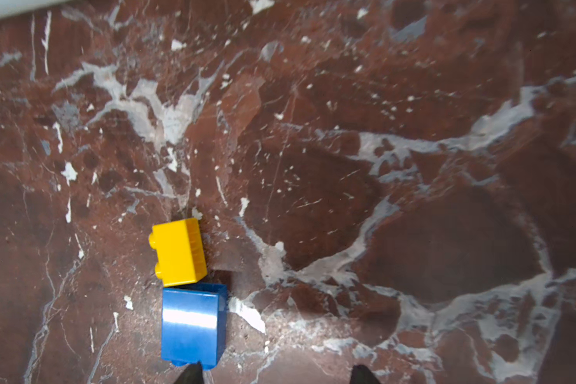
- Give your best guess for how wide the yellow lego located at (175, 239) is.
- 2.3 centimetres
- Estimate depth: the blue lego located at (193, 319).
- 14.1 centimetres
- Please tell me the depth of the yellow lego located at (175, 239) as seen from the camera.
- 13.8 centimetres
